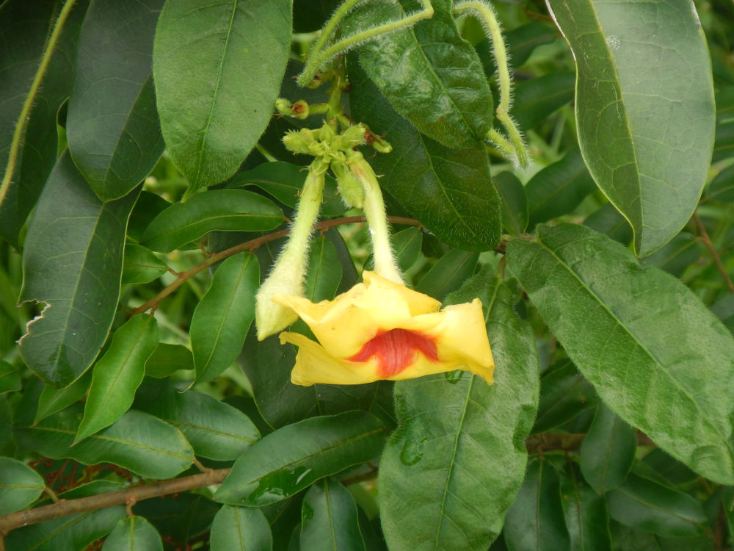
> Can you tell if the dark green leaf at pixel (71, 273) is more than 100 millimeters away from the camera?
Yes
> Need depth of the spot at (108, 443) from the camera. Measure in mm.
240
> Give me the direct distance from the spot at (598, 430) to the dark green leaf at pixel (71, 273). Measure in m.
0.140
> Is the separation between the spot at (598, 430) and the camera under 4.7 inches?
No
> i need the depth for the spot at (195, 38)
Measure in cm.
20.9
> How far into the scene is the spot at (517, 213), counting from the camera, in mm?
262
